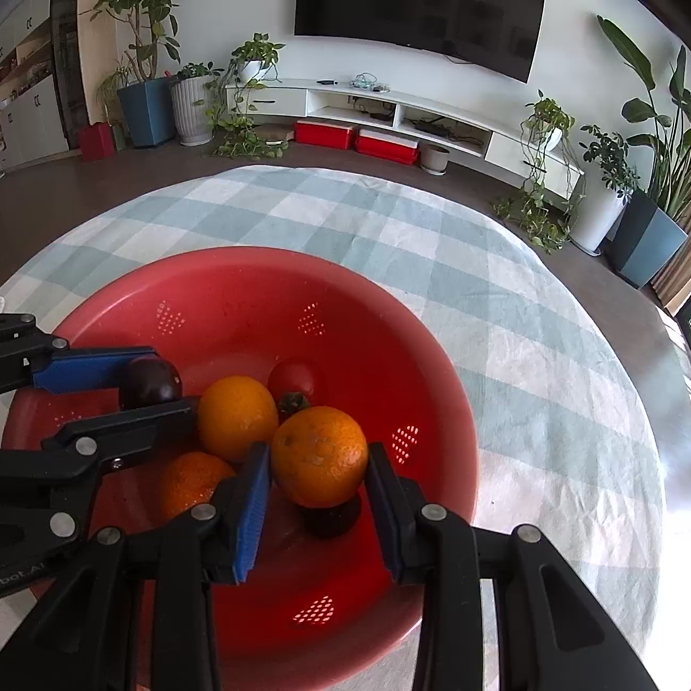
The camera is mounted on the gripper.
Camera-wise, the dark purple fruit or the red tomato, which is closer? the dark purple fruit
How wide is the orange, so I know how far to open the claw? 34 mm
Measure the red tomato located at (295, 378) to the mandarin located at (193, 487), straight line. 68 mm
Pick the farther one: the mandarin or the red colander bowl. the red colander bowl
